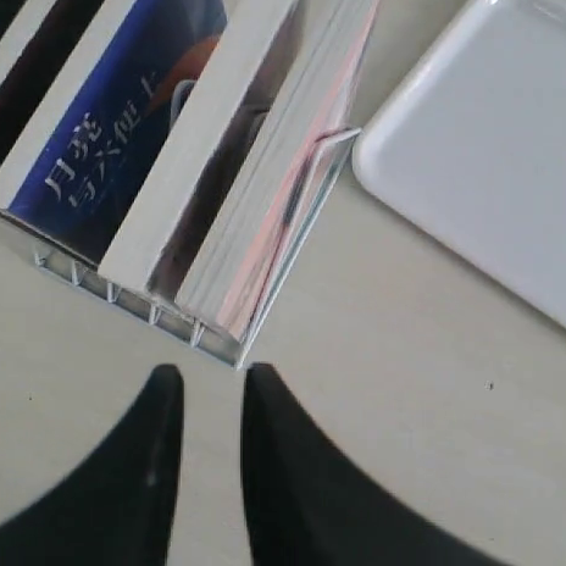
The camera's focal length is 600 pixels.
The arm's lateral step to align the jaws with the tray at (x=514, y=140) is 208 mm right.
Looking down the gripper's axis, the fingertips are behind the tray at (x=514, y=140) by 315 mm.
